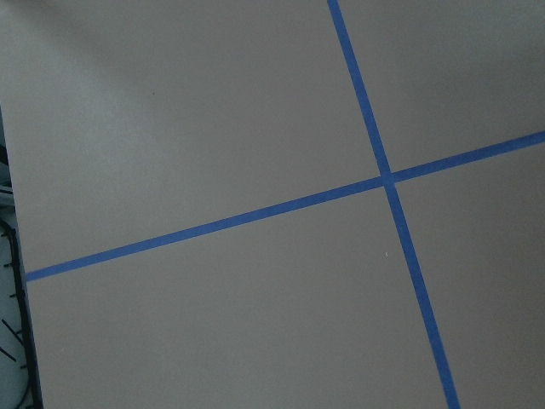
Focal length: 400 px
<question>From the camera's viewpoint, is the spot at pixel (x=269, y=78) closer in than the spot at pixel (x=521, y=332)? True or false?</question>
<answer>false</answer>
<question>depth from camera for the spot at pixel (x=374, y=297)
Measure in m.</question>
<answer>0.361 m</answer>
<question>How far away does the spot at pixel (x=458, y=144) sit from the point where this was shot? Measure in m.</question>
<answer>0.363 m</answer>
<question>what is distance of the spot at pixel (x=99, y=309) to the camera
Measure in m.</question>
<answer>0.405 m</answer>
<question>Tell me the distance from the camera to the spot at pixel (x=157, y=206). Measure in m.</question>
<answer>0.406 m</answer>
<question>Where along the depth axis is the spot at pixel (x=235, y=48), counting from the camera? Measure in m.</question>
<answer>0.411 m</answer>
